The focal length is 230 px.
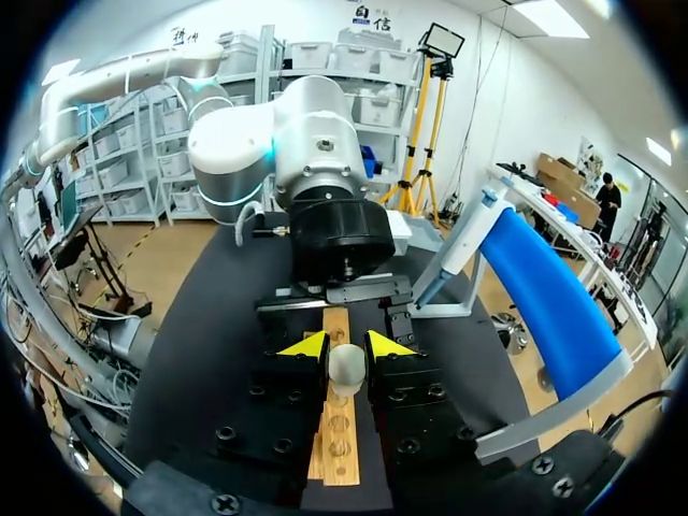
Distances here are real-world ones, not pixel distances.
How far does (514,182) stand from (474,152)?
71.4cm

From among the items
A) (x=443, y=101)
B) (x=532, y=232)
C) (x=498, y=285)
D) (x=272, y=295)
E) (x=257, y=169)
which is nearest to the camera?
(x=532, y=232)

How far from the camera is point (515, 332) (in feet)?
3.948

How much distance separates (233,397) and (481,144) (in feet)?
9.456

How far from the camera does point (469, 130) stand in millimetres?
1953

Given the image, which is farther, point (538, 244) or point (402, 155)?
point (402, 155)

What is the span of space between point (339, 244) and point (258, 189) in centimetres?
21.8

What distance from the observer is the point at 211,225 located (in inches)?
76.85

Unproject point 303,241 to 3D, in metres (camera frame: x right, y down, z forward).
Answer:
(-0.026, -0.006, 0.127)

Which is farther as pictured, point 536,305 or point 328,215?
point 536,305

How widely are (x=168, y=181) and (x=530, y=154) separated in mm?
4264

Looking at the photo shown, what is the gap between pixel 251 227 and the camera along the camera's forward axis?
62.2 centimetres

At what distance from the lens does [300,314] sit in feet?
1.329

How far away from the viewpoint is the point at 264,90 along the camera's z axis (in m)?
1.293

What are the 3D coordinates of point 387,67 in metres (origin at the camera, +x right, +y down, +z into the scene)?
(0.284, -1.355, 1.244)

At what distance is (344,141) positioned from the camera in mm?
205

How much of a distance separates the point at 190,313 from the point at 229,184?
11.69 inches

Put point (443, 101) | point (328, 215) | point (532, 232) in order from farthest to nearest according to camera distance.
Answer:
point (443, 101) → point (532, 232) → point (328, 215)

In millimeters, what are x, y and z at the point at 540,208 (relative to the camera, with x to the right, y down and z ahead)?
(1531, -347, 1309)

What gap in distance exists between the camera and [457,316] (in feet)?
1.383

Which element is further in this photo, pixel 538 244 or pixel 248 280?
pixel 248 280

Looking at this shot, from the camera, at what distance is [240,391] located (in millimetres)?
267

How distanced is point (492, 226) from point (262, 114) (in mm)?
310
